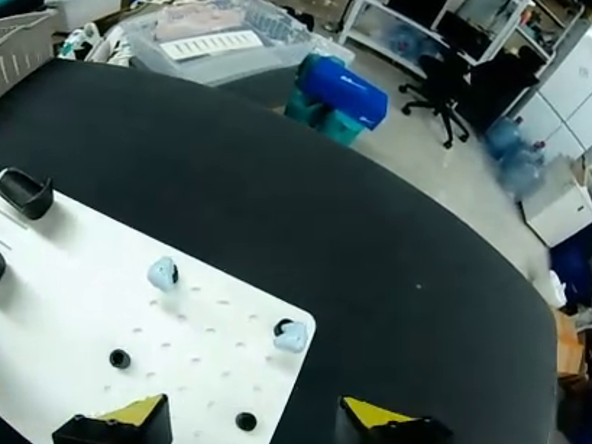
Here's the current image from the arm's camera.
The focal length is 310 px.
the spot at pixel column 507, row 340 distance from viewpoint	10.3 in
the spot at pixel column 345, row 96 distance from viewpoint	43.4 in
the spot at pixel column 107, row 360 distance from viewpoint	5.4 in
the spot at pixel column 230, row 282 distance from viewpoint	7.4 in
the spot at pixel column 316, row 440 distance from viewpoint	6.1 in
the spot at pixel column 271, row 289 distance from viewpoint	8.0 in
